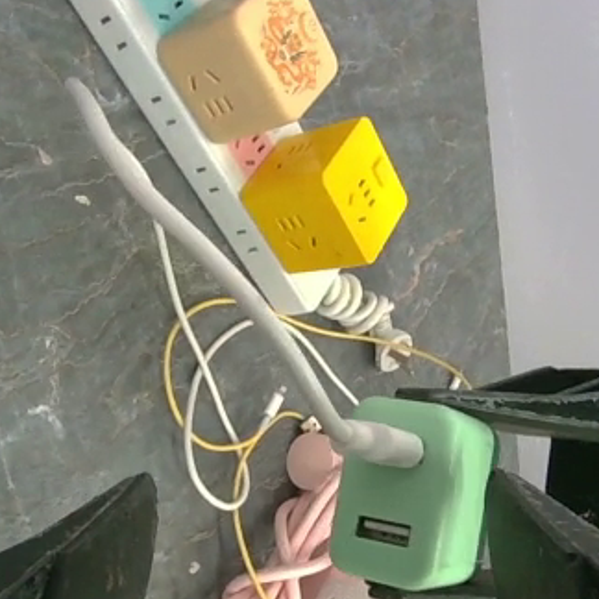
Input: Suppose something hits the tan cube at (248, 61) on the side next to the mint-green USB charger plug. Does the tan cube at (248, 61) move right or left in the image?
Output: left
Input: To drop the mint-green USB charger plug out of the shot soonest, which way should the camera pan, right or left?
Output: left
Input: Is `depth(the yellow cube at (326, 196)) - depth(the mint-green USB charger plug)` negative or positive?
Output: positive
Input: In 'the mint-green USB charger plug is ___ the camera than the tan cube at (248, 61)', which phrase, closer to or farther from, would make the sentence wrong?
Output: farther from
